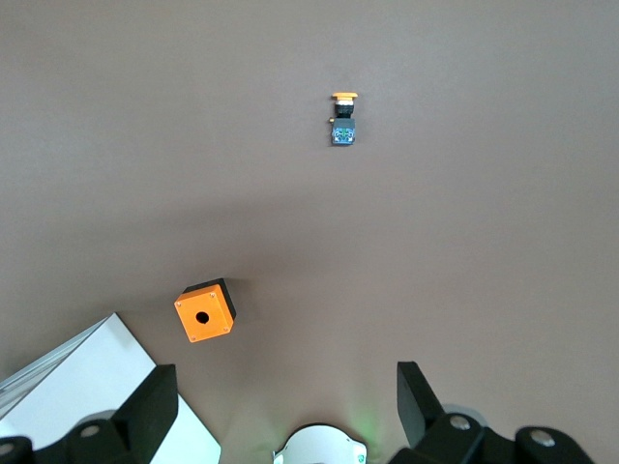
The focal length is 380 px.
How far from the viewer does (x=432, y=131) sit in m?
0.602

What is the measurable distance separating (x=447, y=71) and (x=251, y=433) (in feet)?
2.471

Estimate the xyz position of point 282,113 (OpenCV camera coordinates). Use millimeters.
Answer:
(-46, -190, 594)

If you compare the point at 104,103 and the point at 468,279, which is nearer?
the point at 104,103

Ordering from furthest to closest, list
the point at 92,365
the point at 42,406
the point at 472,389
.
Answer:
the point at 472,389, the point at 92,365, the point at 42,406

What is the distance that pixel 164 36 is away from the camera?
1.849 ft

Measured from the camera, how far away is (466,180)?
621 millimetres

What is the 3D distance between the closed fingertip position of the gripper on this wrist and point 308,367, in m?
0.579

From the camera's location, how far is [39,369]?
587mm

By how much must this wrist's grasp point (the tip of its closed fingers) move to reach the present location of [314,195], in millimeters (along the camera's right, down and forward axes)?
(16, -123, 463)

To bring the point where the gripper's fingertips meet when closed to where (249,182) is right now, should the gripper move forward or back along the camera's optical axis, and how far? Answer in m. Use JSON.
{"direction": "forward", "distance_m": 0.457}

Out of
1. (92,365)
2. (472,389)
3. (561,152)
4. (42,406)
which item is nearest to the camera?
(42,406)

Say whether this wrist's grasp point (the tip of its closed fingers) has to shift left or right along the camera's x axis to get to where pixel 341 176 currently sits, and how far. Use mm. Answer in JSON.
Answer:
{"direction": "right", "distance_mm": 60}

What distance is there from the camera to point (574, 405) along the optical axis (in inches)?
28.90

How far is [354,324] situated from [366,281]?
3.37 inches

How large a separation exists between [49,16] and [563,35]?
2.546ft

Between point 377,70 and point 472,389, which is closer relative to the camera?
point 377,70

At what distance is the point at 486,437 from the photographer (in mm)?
101

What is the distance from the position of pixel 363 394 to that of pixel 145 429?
2.207 feet

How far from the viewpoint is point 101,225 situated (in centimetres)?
63.8

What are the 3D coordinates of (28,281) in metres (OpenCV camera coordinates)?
(-0.505, 0.086, 0.661)

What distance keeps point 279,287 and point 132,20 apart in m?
0.480

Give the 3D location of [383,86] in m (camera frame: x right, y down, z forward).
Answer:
(0.112, -0.230, 0.584)

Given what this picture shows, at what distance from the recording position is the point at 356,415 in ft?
2.421

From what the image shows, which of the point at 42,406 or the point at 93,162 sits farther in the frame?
the point at 93,162

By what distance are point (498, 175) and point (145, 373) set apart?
698mm

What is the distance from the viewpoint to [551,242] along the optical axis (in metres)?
0.649
